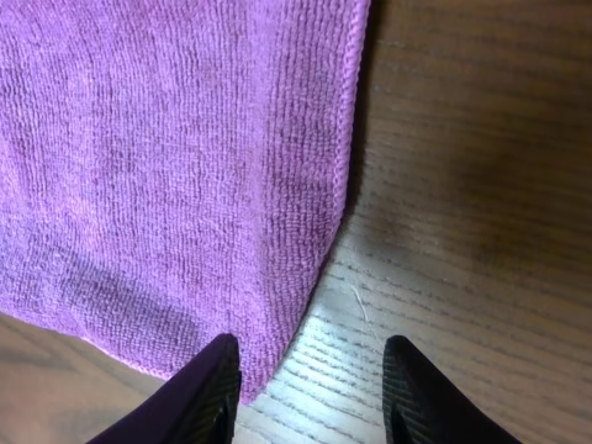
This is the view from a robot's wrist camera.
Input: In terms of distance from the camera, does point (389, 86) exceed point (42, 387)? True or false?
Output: False.
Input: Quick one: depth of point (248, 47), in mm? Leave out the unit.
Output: 116
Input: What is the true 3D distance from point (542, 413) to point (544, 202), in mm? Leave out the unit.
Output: 65
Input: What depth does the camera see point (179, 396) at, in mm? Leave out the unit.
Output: 68
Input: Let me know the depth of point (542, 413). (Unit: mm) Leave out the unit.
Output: 118
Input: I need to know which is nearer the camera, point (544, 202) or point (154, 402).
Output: point (154, 402)
